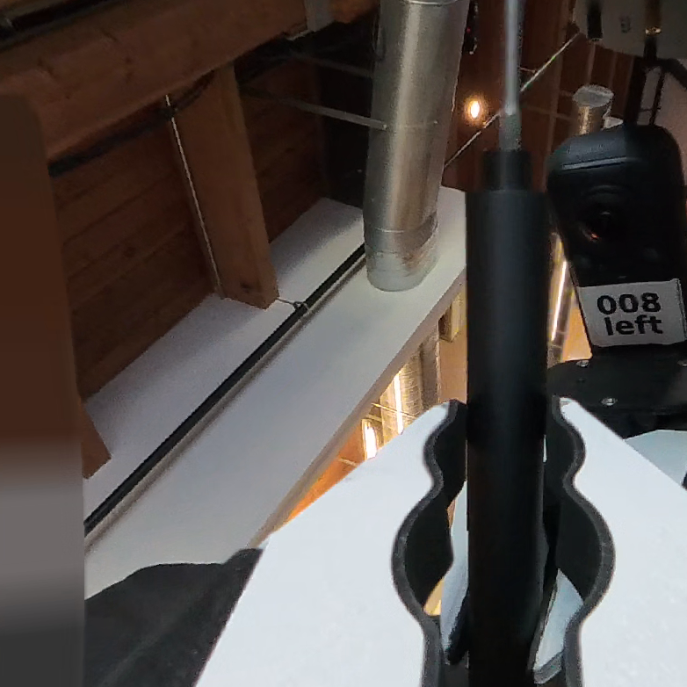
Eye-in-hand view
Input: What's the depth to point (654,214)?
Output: Close to 23.2 centimetres.
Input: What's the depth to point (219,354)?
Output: Close to 351.9 centimetres.
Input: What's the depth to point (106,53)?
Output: Close to 233.9 centimetres.
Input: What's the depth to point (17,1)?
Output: Close to 231.5 centimetres.
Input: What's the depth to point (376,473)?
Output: Close to 10.9 centimetres.
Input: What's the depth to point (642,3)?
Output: Close to 28.2 centimetres.
